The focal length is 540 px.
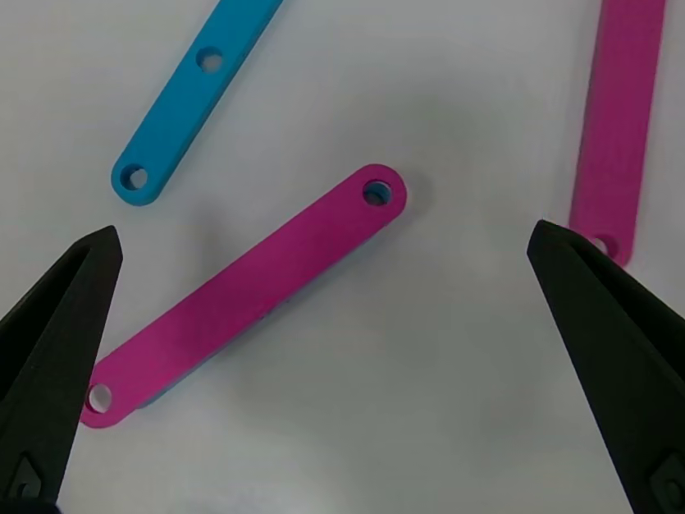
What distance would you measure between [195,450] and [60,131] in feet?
0.422

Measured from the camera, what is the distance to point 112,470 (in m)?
0.173

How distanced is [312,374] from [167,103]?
0.108 meters

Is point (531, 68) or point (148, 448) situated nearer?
point (148, 448)

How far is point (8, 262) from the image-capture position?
0.609ft

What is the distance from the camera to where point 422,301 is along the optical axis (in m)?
0.182

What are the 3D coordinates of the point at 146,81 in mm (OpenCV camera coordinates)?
(-74, -66, 196)

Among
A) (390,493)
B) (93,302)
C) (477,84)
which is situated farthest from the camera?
(477,84)

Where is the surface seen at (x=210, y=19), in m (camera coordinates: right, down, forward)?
(-0.049, -0.087, 0.192)

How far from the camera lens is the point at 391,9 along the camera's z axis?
199 mm

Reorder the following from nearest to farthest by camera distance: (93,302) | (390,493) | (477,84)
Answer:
1. (93,302)
2. (390,493)
3. (477,84)

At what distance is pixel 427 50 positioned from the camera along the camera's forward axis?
0.196m

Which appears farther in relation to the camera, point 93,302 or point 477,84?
point 477,84

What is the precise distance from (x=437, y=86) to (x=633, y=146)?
6.6 cm

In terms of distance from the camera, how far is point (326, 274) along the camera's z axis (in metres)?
0.184

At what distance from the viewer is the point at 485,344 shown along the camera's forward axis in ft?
0.590

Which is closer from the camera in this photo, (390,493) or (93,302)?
(93,302)

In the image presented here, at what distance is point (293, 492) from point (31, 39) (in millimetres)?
197

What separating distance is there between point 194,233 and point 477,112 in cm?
10.8

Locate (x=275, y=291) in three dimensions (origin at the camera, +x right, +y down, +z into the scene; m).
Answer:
(-0.022, 0.011, 0.169)

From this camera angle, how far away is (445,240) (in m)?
0.185

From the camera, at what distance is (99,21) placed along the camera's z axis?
20.0 cm

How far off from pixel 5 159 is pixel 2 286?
49 millimetres
